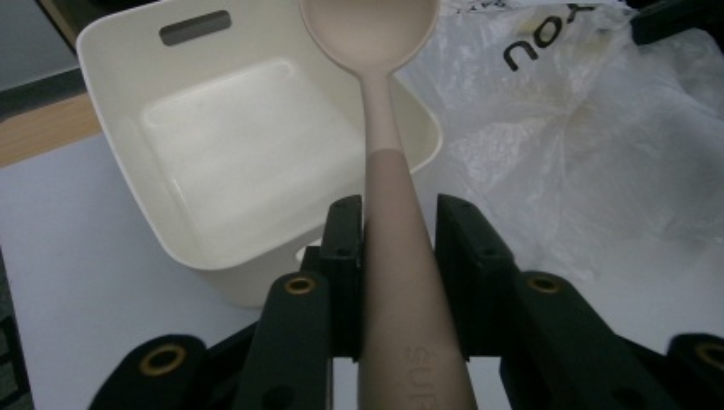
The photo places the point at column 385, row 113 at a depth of 16.6 cm.
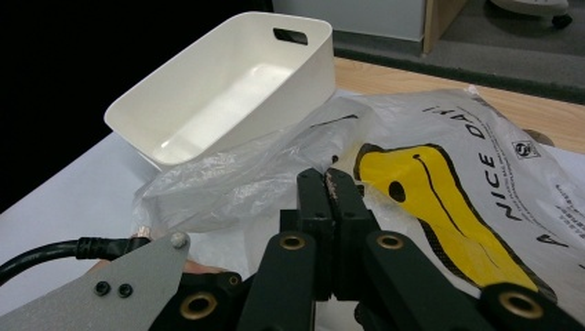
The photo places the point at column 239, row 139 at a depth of 31.3 cm.
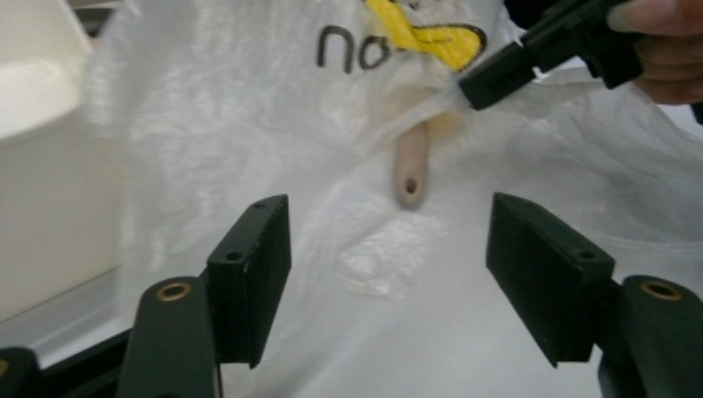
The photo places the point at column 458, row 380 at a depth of 16.5 cm.
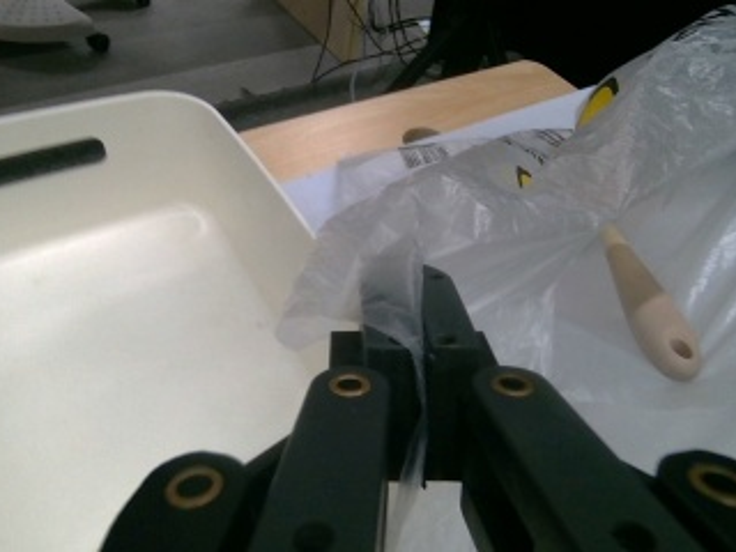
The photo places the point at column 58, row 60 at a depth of 144.6 cm.
